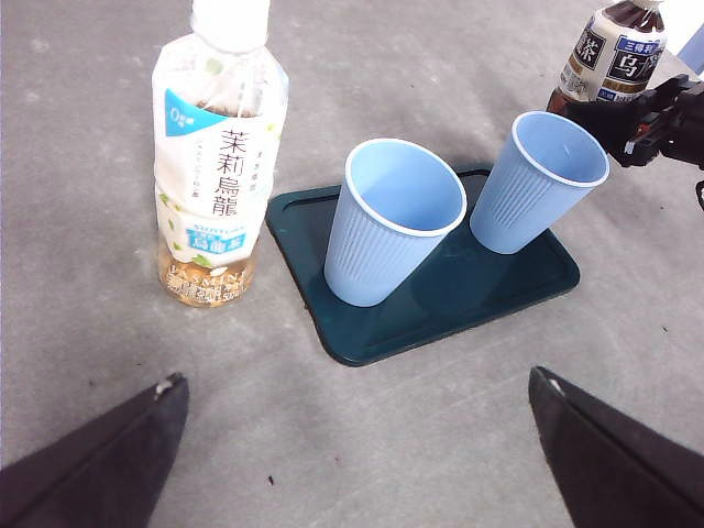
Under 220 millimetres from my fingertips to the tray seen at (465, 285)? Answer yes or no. no
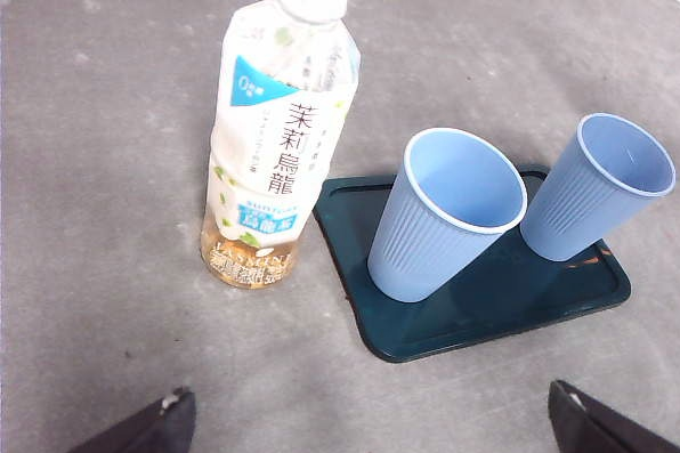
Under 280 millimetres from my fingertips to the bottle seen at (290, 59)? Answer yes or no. yes
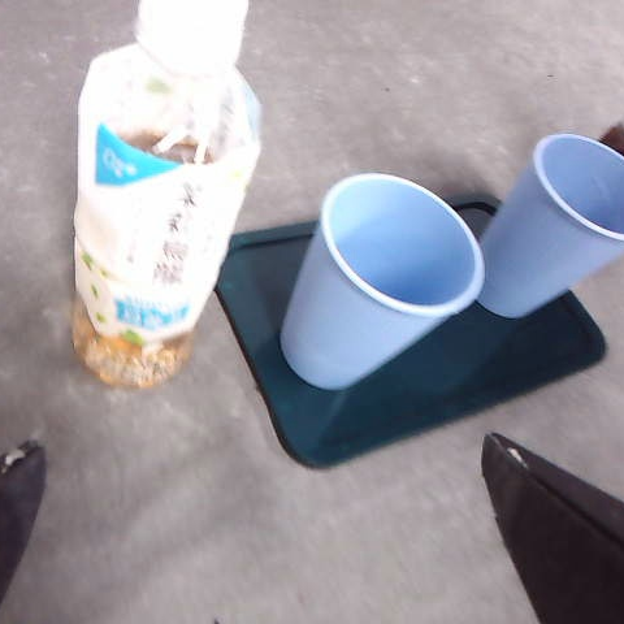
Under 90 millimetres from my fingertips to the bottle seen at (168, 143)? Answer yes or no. no
